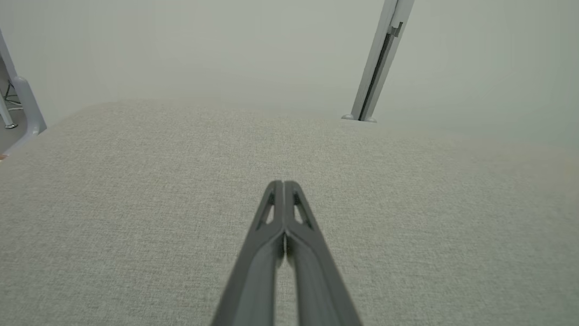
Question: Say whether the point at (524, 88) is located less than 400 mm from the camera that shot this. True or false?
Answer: False.

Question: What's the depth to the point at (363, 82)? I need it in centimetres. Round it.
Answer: 77 cm.

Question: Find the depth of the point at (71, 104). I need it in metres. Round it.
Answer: 0.79 m.

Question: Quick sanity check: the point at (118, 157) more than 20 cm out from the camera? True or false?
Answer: True.

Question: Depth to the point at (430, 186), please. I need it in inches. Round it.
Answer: 13 in.

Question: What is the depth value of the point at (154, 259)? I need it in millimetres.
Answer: 202 mm.

